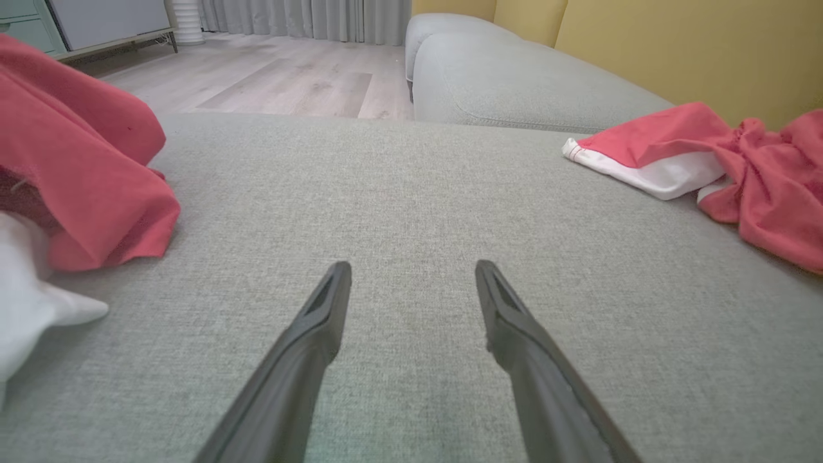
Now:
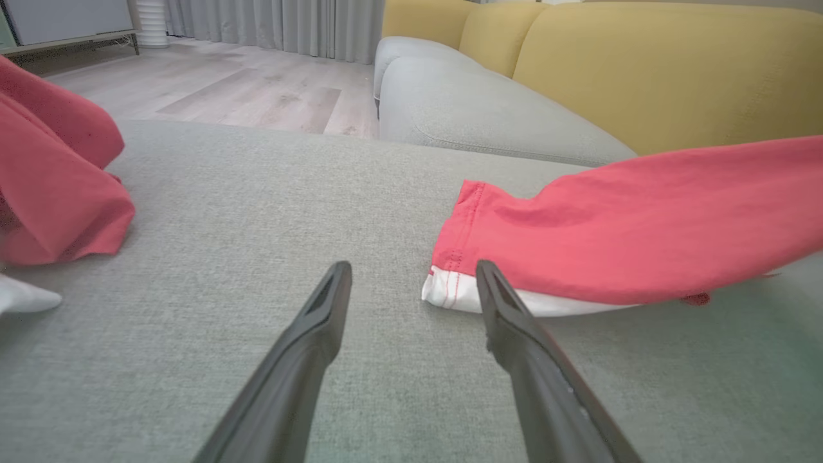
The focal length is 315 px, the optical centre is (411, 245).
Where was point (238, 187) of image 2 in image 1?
[284, 178]
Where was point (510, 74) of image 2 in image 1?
[552, 44]
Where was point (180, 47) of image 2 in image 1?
[215, 42]
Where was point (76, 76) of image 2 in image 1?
[122, 77]
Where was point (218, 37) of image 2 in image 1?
[250, 29]
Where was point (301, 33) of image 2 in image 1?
[330, 18]
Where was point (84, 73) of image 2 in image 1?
[129, 74]
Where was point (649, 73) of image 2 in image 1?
[719, 32]
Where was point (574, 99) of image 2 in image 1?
[628, 66]
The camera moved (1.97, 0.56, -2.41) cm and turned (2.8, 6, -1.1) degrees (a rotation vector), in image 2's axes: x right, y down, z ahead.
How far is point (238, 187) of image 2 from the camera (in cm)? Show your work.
Same point in image 1: (284, 178)
Lens distortion: small
With the camera's turn undone = (284, 178) rotated by (-2.8, -6, 1.1) degrees = (247, 188)
Parallax in x = 247 − 238 = 9 px, too small to triangulate
Estimated depth ≈ 24.2 cm
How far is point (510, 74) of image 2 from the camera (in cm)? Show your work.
Same point in image 1: (552, 44)
Lens distortion: small
With the camera's turn undone = (552, 44) rotated by (-2.8, -6, 1.1) degrees = (514, 75)
Parallax in x = 514 − 510 = 4 px, too small to triangulate
Estimated depth ≈ 155.6 cm
